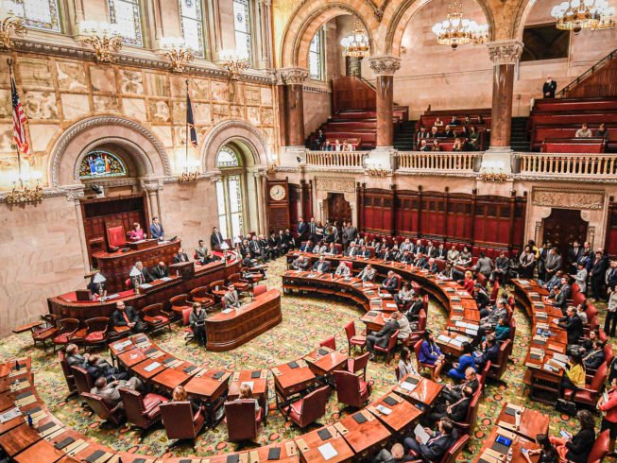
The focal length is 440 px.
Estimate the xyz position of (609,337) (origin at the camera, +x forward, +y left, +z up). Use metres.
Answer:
(10.46, -7.69, -2.71)

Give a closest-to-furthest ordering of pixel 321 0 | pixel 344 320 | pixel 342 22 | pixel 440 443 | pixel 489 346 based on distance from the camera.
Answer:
pixel 440 443, pixel 489 346, pixel 344 320, pixel 321 0, pixel 342 22

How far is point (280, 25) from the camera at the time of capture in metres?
20.3

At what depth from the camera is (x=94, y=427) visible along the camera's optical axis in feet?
26.9

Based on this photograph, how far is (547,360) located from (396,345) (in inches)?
127

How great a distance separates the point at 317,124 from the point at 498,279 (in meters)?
13.2

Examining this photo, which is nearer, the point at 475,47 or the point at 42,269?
the point at 42,269

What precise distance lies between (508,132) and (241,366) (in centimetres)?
1224

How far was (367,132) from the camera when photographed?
21491 mm

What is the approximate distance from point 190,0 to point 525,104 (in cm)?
1549

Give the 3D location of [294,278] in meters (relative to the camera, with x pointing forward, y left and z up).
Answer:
(14.53, 0.43, -1.58)

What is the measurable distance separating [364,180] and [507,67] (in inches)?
271

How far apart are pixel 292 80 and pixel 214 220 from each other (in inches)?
294

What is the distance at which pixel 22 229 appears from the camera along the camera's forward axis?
42.9 ft

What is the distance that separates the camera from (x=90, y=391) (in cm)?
826

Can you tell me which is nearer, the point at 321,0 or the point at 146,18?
the point at 146,18

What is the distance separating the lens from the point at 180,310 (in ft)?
41.7

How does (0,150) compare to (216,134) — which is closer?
(0,150)

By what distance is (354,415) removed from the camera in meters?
6.73

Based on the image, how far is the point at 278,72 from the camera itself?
67.2 feet

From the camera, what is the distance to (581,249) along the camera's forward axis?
1373 centimetres

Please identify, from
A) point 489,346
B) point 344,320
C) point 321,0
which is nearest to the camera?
point 489,346

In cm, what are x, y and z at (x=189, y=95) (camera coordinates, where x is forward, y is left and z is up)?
(1685, 430, 492)
